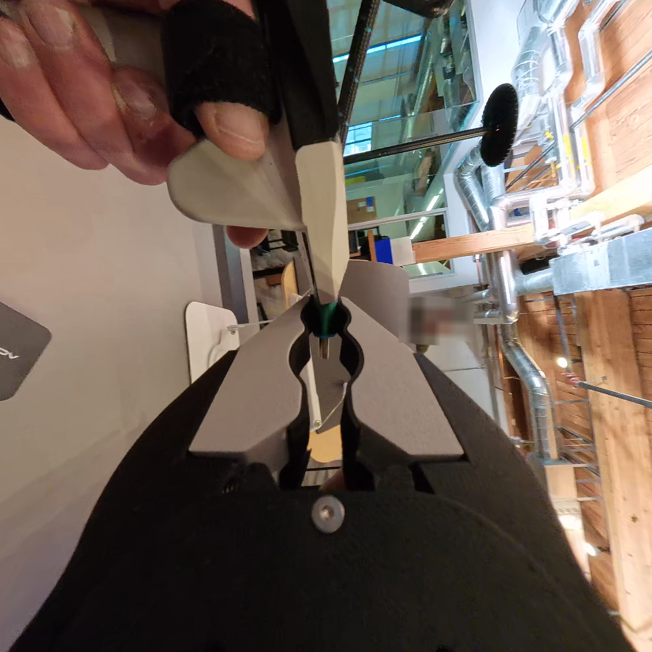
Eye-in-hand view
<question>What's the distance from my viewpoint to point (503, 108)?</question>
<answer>154.0 cm</answer>
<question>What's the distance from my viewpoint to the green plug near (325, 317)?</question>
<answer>12.1 cm</answer>
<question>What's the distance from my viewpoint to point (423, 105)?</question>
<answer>493.3 cm</answer>
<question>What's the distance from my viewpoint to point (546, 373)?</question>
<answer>377.4 cm</answer>
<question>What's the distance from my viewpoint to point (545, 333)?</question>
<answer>374.8 cm</answer>
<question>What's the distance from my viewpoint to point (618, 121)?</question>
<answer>247.1 cm</answer>
